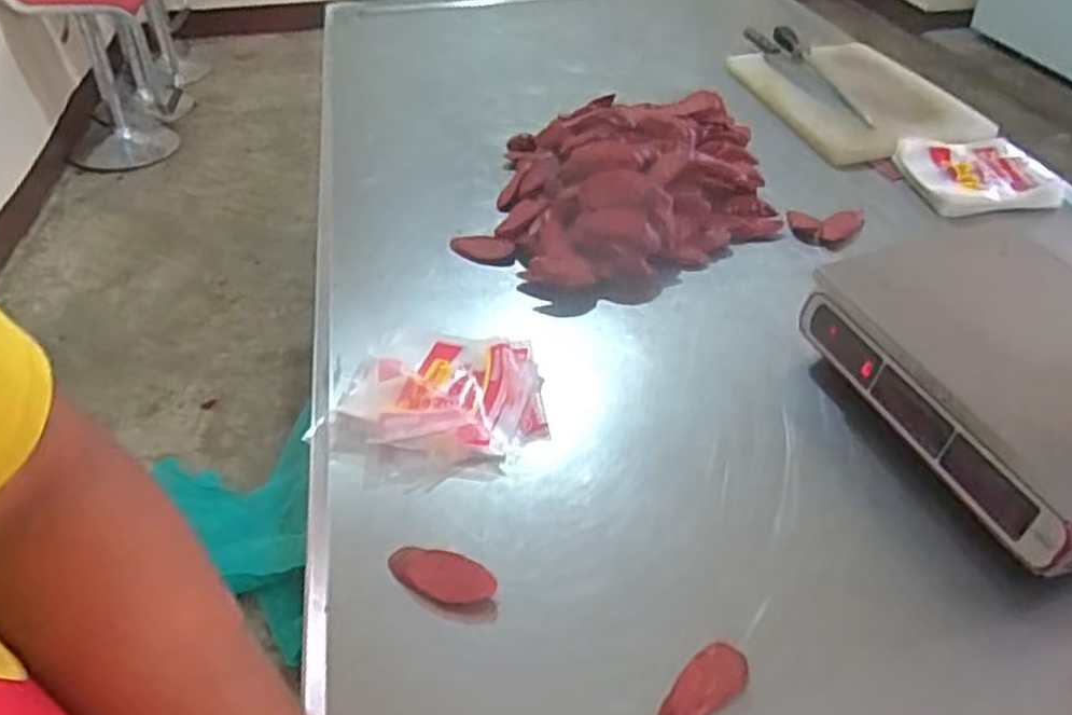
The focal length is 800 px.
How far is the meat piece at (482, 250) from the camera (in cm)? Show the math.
Opposite edges: (449, 245), (516, 254)
Real span ≈ 9.0 cm
Span in pixels = √((516 − 449)² + (254 − 245)²) = 68 px
Depth = focal length × real span / span in pixels = 800 × 9.0 / 68 = 105.9 cm
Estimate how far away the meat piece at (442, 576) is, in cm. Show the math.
Opposite edges: (387, 563), (497, 590)
Real span ≈ 9.6 cm
Span in pixels = √((497 − 387)² + (590 − 563)²) = 113 px
Depth = focal length × real span / span in pixels = 800 × 9.6 / 113 = 68.0 cm
